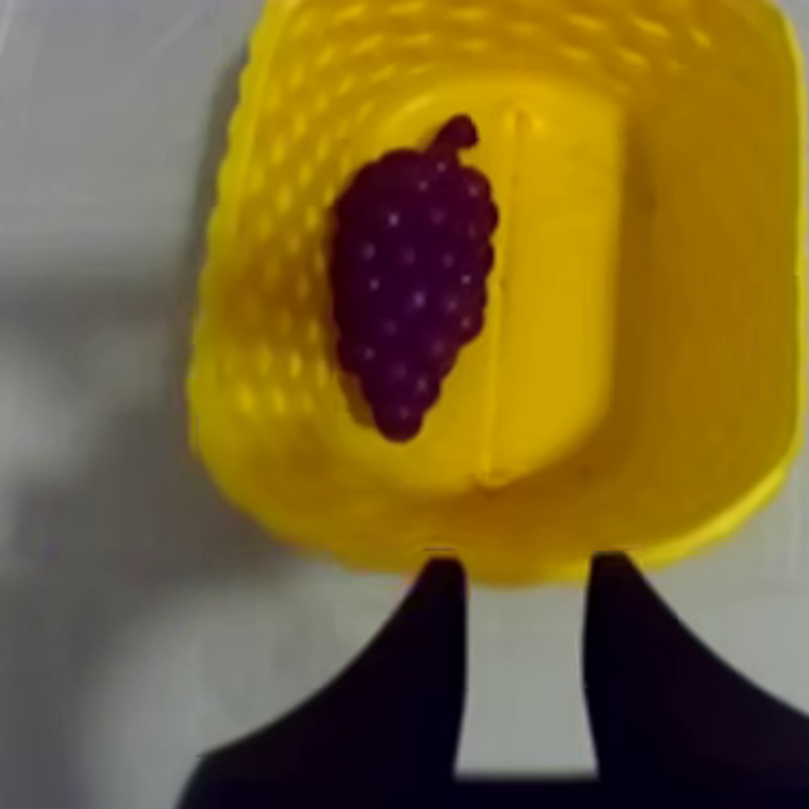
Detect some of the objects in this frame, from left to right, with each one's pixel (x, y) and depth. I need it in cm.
- purple toy grapes: [412, 248]; 31.3 cm
- yellow plastic basket: [633, 384]; 35.3 cm

